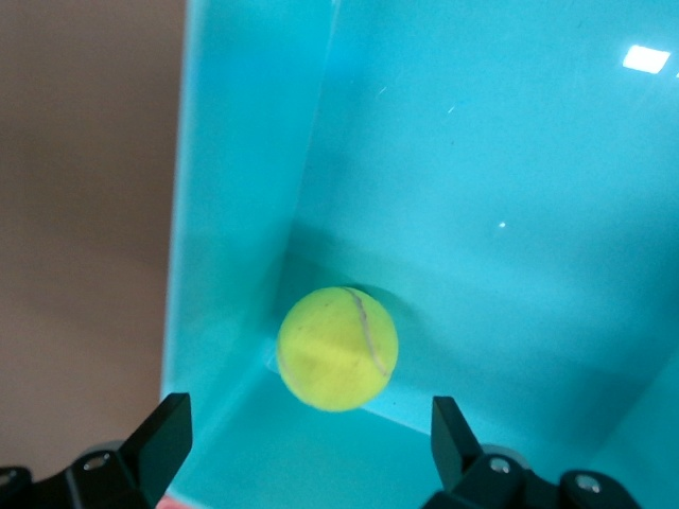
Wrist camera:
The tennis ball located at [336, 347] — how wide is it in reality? 6.6cm
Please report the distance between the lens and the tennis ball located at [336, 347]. 20.8cm
